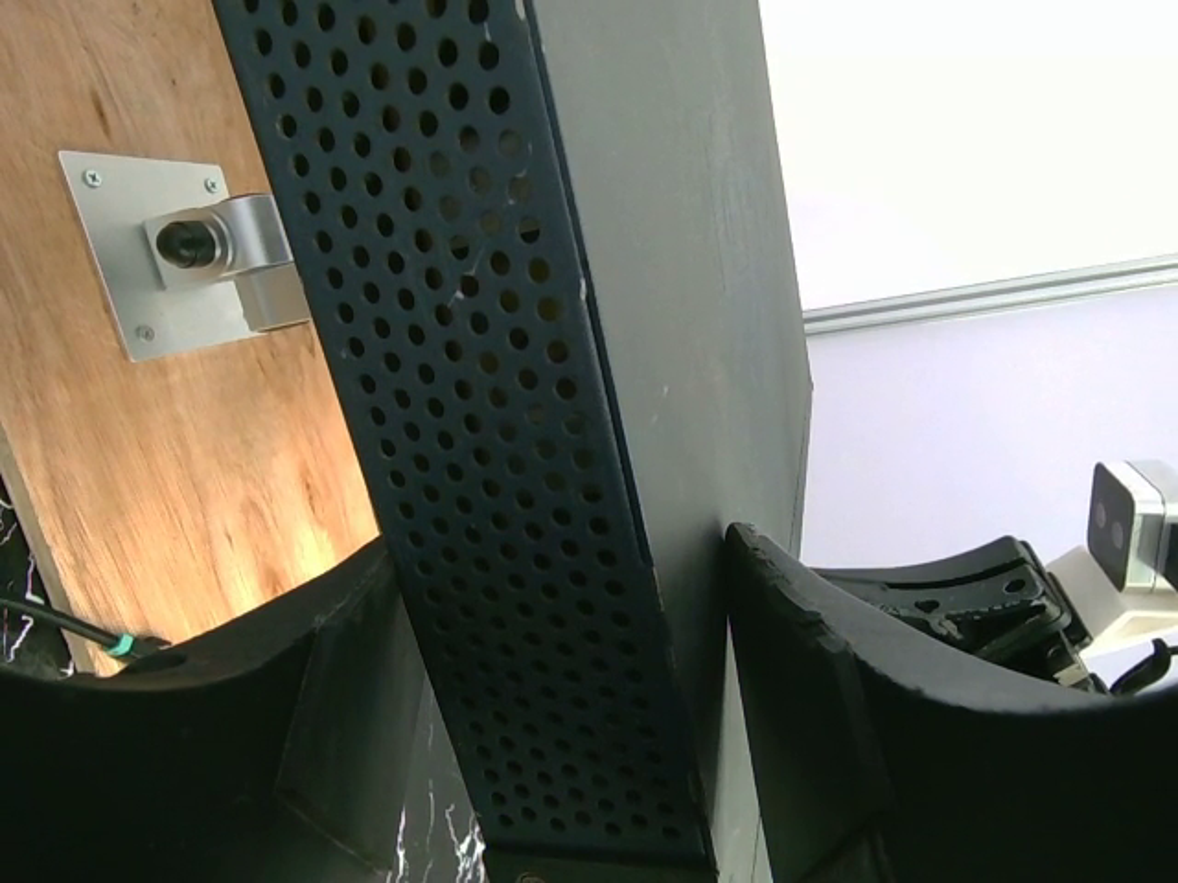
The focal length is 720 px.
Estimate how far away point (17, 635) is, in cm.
30.2
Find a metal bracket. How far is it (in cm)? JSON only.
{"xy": [197, 275], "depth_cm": 36.3}
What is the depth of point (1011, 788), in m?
0.053
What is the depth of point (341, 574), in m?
0.110
